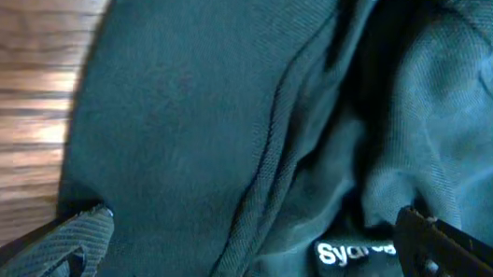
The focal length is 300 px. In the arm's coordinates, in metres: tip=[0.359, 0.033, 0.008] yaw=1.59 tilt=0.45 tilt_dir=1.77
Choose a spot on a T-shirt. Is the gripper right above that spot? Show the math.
T-shirt: at (315, 90)
Where the gripper would land: (231, 189)
Offset right in the image ≈ 0.030 m
Offset up in the image ≈ 0.034 m
Image right, in the arm's axes = (cos(yaw), sin(yaw)) = (cos(1.59), sin(1.59)) = (-0.019, 1.000)
Image up, in the arm's axes = (-sin(yaw), cos(yaw)) = (-1.000, -0.019)
Move = offset right × image right + offset up × image up = 0.030 × (-0.019, 1.000) + 0.034 × (-1.000, -0.019) = (-0.035, 0.029) m
Goal = tip + move = (0.359, 0.033) + (-0.035, 0.029) = (0.324, 0.062) m
Distance to move = √((-0.035)² + 0.029²) = 0.045 m
Lined up (within 0.02 m)? 0.045 ≥ 0.02, so no
